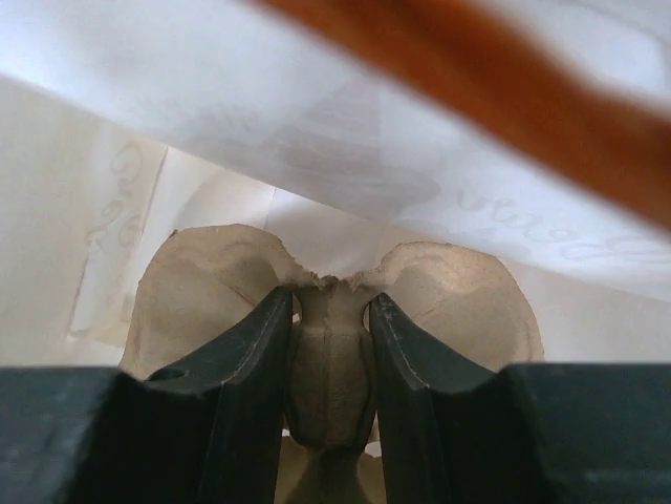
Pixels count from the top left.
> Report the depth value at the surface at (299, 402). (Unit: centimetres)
11.6 cm
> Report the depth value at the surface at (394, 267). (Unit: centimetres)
13.9 cm
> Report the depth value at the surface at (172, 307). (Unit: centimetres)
14.3 cm
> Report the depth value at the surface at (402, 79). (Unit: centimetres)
16.1 cm
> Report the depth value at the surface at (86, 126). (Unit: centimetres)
25.0 cm
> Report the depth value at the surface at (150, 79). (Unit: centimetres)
16.0 cm
